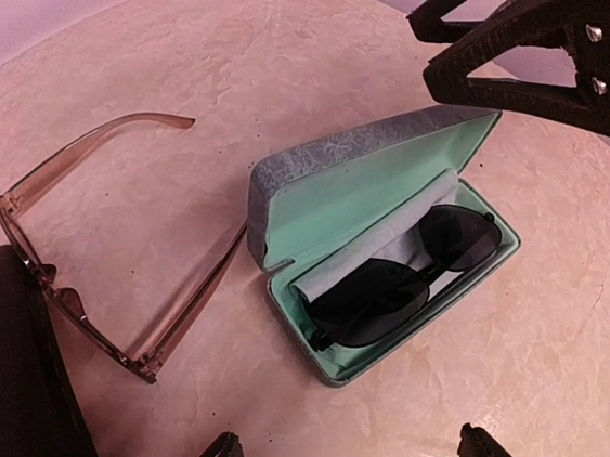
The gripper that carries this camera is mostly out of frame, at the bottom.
forward gap from the gripper tips along the gripper's axis to the case seen at (x=319, y=192): 9 cm
TCP correction for the case seen at (x=319, y=192): Left 1 cm; up 4 cm
